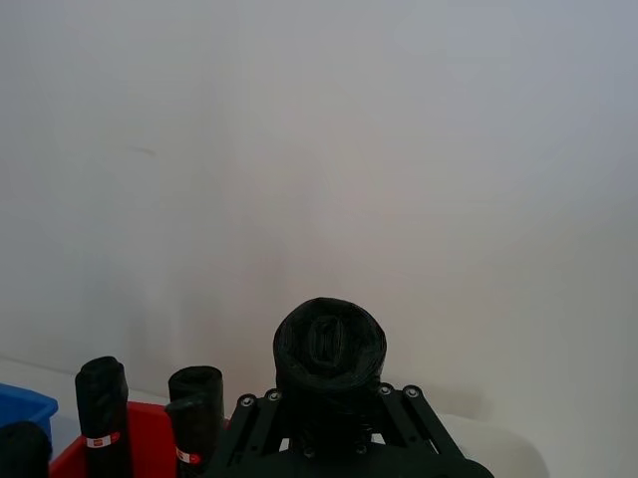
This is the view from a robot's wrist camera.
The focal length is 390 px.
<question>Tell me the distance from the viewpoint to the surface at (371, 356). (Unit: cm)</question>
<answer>13.1 cm</answer>
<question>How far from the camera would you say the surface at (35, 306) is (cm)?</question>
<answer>58.2 cm</answer>
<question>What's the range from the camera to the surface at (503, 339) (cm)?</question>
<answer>42.9 cm</answer>
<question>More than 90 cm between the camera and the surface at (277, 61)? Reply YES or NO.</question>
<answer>NO</answer>
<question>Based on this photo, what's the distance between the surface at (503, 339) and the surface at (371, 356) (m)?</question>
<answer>0.359 m</answer>
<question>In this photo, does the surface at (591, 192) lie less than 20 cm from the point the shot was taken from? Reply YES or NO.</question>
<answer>NO</answer>
